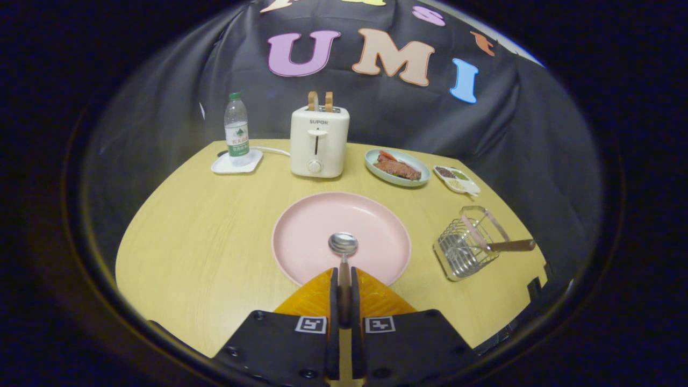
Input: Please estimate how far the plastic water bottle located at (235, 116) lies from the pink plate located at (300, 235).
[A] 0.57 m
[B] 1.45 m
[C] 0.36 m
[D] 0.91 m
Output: [C] 0.36 m
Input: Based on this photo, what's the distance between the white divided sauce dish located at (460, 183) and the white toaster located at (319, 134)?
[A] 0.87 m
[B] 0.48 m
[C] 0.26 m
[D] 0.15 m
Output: [B] 0.48 m
